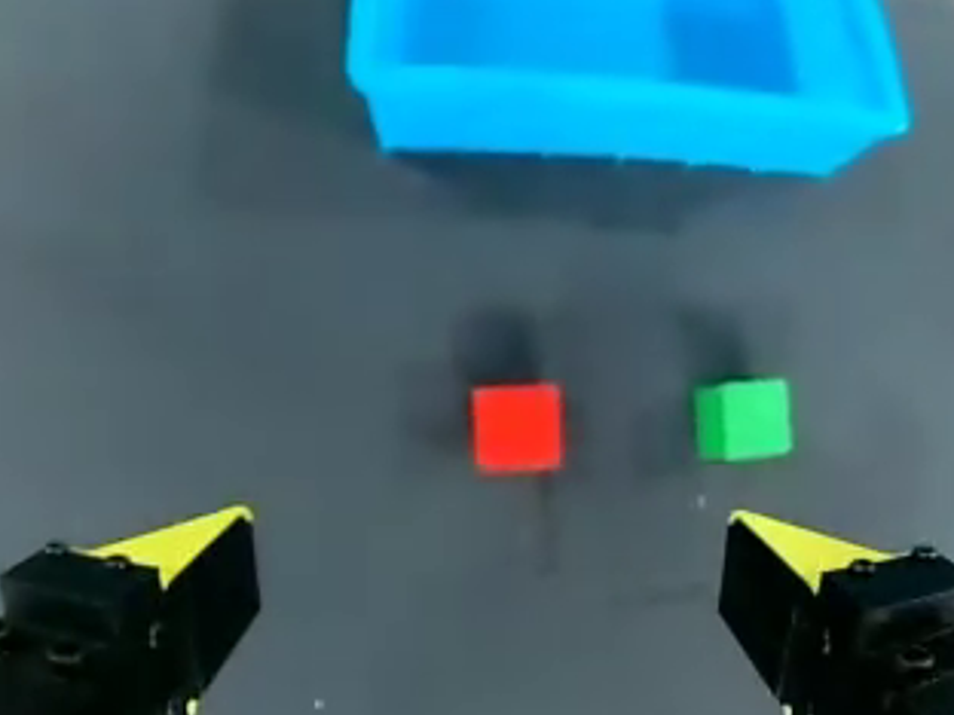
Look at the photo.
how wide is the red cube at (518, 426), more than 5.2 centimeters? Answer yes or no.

no

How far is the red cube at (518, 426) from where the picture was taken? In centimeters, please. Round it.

23 centimeters

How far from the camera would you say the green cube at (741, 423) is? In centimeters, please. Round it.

24 centimeters

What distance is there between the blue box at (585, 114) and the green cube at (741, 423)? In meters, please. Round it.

0.14 meters

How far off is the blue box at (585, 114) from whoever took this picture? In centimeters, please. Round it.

24 centimeters

